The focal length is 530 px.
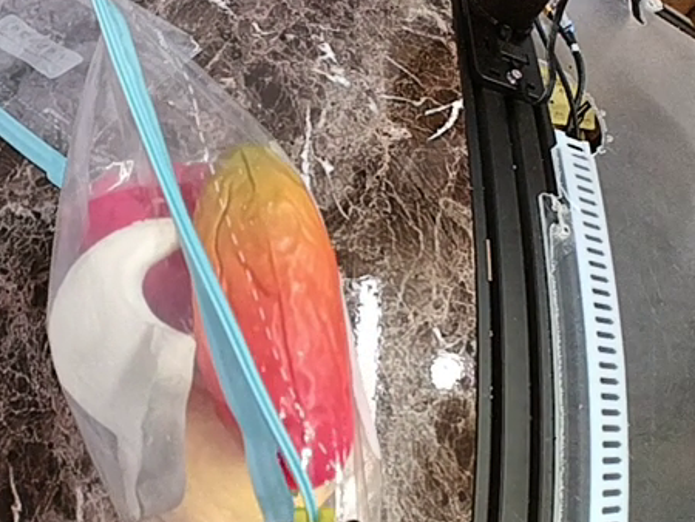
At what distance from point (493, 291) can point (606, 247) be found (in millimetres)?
119

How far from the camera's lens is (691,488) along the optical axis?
32.0 centimetres

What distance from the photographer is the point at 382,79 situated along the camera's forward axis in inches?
14.65

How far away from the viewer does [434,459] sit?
10.74 inches

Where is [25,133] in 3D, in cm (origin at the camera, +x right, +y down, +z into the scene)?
(-18.9, -7.6, 26.6)

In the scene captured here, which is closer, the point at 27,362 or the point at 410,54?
the point at 27,362

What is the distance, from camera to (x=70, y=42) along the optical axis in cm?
30.1

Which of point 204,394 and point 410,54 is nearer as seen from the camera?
point 204,394

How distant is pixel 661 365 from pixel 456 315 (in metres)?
0.186

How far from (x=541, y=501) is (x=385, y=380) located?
0.408ft

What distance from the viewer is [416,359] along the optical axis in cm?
29.3

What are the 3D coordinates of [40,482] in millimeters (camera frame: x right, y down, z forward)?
(-143, 105, 205)

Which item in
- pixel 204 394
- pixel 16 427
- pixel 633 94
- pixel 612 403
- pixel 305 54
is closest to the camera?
pixel 204 394

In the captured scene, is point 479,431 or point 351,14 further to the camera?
point 351,14

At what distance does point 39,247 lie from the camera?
0.248 metres

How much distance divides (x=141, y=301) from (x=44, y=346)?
132 mm

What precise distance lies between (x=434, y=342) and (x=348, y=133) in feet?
0.474

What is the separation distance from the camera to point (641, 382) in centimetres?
33.9

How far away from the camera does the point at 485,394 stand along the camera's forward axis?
298mm

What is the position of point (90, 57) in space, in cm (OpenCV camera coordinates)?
(-16.6, -13.4, 30.1)

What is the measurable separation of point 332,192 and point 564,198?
0.608ft

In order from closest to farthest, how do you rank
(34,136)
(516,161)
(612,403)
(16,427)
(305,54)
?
1. (16,427)
2. (34,136)
3. (612,403)
4. (305,54)
5. (516,161)

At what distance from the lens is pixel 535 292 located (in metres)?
0.338
